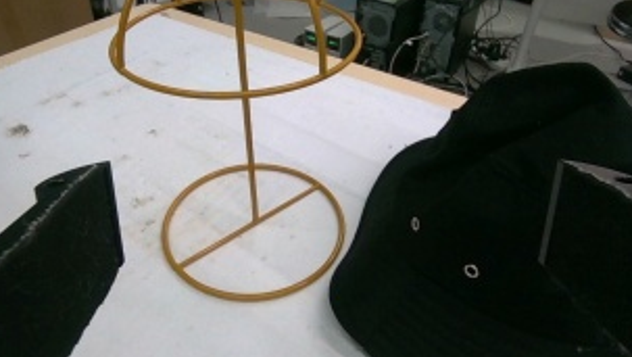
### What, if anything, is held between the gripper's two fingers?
Nothing

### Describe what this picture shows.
Two black gripper fingers reach over a white-covered table with a gold-colored wire stand and a black bucket-style hat, with computer equipment and cables in the background.

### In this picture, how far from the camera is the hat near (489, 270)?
26.8 centimetres or so.

